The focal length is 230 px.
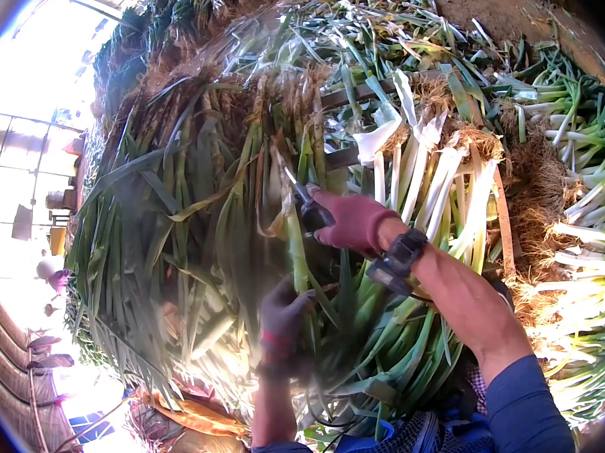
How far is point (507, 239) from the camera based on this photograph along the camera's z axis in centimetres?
34.4

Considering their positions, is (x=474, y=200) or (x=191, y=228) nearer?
(x=474, y=200)

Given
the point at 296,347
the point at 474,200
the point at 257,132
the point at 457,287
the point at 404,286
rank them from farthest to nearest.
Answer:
the point at 257,132, the point at 474,200, the point at 296,347, the point at 404,286, the point at 457,287

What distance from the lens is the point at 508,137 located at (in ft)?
1.584

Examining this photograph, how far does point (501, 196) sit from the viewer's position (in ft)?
1.166

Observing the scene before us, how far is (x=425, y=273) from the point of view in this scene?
24.4 cm

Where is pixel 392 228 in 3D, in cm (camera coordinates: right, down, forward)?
(11.2, 0.3, 27.2)

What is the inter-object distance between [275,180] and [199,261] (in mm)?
240

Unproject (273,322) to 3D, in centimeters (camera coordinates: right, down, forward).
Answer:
(-4.4, 14.5, 32.8)

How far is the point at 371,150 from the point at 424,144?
0.363 feet

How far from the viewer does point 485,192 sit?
13.67 inches

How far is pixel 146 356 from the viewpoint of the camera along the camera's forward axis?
39.5cm

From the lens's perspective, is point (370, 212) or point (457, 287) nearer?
point (457, 287)

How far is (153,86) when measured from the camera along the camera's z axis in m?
1.598

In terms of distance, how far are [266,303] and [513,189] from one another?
2.487 feet

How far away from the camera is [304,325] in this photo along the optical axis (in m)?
0.342

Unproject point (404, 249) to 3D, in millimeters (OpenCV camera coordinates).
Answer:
(121, 27, 257)

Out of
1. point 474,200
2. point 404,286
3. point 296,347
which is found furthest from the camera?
point 474,200

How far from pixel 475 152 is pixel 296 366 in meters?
0.534

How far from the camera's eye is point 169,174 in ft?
1.496

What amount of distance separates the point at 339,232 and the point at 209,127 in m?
0.411

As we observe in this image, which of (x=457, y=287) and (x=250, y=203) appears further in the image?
(x=250, y=203)

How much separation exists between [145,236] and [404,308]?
0.526 metres
